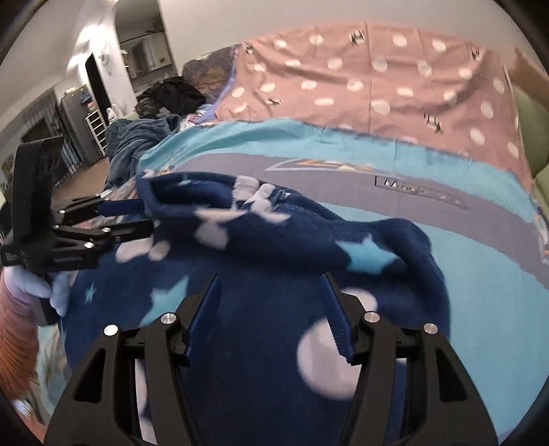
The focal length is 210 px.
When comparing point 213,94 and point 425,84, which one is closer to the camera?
point 425,84

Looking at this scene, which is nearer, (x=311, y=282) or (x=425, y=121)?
(x=311, y=282)

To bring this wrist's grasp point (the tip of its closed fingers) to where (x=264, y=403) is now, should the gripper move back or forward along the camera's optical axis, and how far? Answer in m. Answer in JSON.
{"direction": "back", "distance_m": 0.038}

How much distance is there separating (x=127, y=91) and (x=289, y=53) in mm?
2575

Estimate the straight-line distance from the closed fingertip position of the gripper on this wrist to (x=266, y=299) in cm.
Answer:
2.8

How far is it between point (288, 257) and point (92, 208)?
0.709ft

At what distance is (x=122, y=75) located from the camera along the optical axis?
177.0 centimetres

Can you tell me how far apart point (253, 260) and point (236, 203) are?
0.085 m

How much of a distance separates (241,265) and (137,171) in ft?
2.756

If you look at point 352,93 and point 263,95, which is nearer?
point 352,93

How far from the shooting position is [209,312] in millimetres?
90

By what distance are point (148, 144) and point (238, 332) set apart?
0.937 metres

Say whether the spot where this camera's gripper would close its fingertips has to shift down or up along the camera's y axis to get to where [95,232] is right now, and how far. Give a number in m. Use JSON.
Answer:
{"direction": "up", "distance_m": 0.029}

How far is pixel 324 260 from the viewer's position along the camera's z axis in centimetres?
15.7

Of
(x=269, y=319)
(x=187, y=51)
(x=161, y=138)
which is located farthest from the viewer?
(x=187, y=51)

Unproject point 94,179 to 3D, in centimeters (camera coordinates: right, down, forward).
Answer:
(-273.4, -67.2, 234.4)

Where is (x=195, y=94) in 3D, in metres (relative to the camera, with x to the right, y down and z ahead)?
(-0.442, -0.746, 1.002)

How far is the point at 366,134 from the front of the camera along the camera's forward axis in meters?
0.538

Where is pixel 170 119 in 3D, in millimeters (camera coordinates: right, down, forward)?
(-520, -532, 900)

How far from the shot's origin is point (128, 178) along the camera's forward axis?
0.777m

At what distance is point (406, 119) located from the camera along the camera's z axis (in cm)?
52.3

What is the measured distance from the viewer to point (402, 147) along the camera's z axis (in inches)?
19.13

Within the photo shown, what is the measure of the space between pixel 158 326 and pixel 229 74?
1.295 metres

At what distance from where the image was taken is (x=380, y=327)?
66 mm

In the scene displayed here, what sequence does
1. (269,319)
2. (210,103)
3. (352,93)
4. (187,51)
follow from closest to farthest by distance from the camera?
1. (269,319)
2. (352,93)
3. (210,103)
4. (187,51)

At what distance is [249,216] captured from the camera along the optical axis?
0.169 m

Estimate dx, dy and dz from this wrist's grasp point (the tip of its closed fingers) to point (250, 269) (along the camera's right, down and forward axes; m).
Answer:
(-0.018, 0.001, 0.039)
